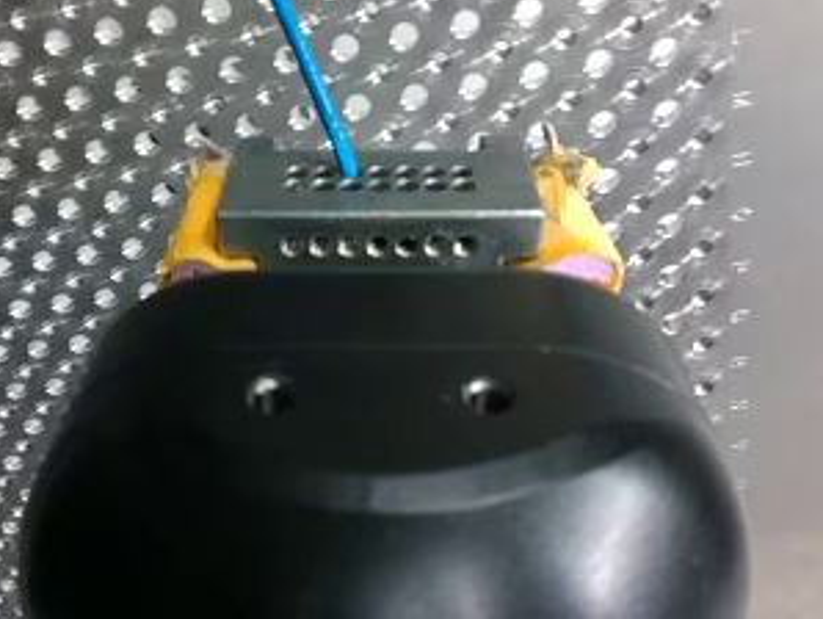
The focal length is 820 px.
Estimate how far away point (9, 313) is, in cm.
35.5
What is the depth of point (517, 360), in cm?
8.2
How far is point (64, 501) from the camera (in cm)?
7.8
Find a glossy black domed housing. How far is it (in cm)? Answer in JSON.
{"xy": [401, 446], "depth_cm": 7.3}
